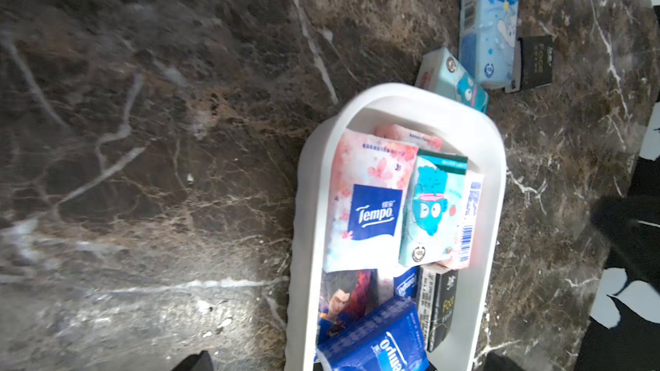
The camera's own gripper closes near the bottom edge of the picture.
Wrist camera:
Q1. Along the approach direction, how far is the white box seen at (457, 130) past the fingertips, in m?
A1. Roughly 0.142 meters.

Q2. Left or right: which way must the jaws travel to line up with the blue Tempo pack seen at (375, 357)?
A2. Right.

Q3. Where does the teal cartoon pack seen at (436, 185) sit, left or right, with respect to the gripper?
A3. Right.

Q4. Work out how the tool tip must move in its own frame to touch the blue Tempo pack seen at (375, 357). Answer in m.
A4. Right 0.014 meters / down 0.067 meters / forward 0.055 meters.

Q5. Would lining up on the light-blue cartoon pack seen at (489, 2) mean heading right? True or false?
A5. True.

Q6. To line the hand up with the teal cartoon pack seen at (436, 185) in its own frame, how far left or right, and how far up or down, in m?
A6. Right 0.053 meters / up 0.027 meters.

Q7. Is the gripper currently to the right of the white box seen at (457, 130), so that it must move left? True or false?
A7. False.

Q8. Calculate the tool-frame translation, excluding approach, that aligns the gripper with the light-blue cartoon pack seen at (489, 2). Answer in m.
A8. Right 0.114 meters / up 0.137 meters.

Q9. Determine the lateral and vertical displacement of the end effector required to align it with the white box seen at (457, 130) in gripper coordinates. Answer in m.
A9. Right 0.077 meters / up 0.052 meters.

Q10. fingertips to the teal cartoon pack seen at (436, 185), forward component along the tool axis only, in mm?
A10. Roughly 100 millimeters.

